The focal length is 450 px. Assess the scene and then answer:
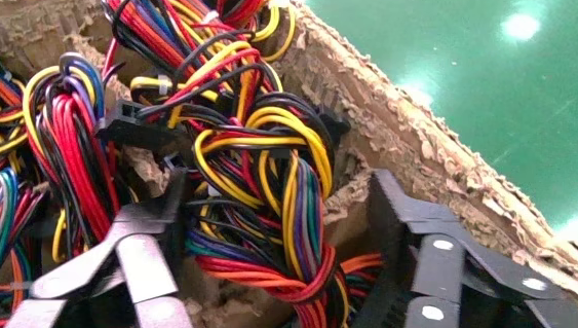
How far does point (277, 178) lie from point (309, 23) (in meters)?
0.09

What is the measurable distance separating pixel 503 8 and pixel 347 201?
5.790ft

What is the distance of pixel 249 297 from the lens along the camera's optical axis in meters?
0.17

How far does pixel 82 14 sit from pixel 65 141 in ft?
0.36

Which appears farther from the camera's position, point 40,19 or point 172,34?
point 40,19

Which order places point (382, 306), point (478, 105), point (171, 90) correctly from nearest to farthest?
point (171, 90)
point (382, 306)
point (478, 105)

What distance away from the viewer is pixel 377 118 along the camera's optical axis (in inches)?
7.44

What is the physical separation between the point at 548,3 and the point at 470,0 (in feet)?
0.90

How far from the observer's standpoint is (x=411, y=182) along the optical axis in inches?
7.22

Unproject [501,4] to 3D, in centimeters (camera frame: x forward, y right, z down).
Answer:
(168.6, 76.3, -57.5)

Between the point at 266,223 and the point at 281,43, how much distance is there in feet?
0.26

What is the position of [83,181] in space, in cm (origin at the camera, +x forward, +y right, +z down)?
(13.5, -6.4, 0.5)

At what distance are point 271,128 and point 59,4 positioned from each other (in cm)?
13.0

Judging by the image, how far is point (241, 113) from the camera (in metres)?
0.15

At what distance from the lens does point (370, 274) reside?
0.684 ft

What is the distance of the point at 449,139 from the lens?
0.18 m

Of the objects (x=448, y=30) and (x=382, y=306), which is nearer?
(x=382, y=306)

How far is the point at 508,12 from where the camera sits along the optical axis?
166.2 cm

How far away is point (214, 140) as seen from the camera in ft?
0.48

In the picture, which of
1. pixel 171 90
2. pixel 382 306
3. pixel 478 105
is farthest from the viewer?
pixel 478 105

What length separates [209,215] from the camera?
0.497ft

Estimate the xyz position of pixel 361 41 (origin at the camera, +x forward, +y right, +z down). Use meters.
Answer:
(1.561, 0.245, -0.417)

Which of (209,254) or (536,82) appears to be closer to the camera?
(209,254)
